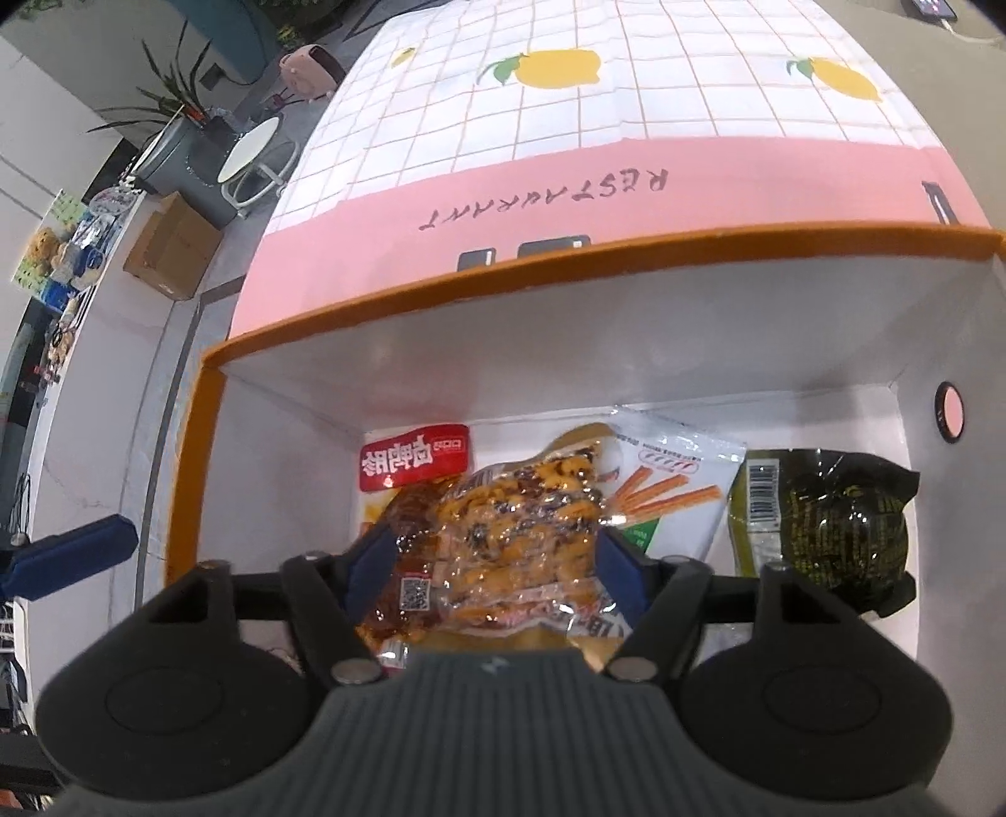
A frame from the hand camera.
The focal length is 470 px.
Can you estimate how wide the red pack near column 431, row 452 actually is?

roughly 2.7 cm

how far between the dark green packet near column 825, row 511 and the red pack near column 431, row 452

It comes to 18.2 cm.

Where along the depth axis is the box near column 176, row 245, counting from the camera?

Somewhere near 113.6 cm.

closer to camera: the red pack near column 431, row 452 or the dark green packet near column 825, row 511?

It looks like the dark green packet is nearer.

